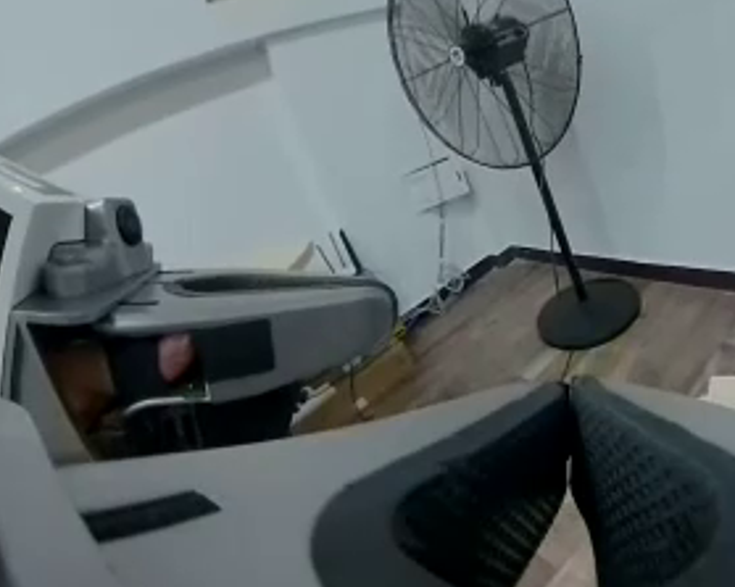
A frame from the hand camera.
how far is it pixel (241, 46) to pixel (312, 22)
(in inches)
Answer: Around 12.9 inches
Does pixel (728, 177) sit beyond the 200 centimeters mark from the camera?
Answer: Nope
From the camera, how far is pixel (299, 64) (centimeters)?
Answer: Around 173.0 centimeters
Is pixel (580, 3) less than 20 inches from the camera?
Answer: Nope
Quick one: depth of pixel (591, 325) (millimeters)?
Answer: Around 1316 millimeters
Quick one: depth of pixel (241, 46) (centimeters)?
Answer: Around 163.8 centimeters
